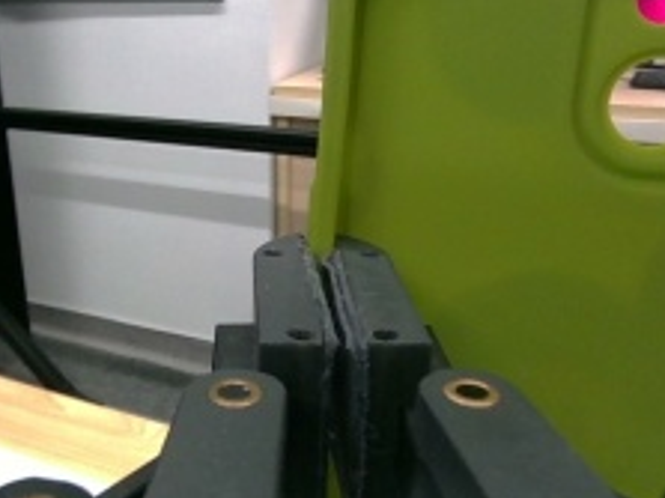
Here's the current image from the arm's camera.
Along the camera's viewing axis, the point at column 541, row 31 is 11 cm out.
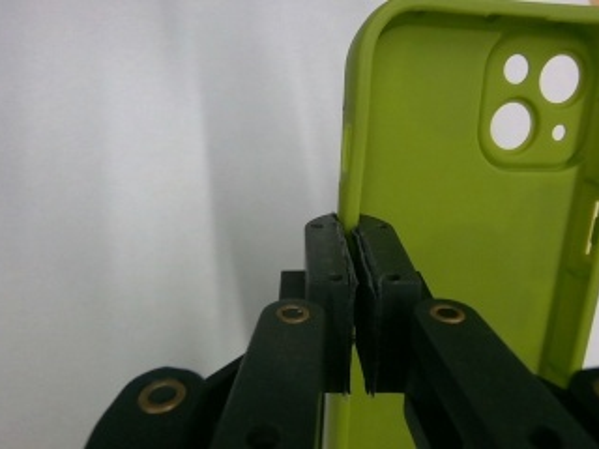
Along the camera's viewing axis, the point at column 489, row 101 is 9 cm out.
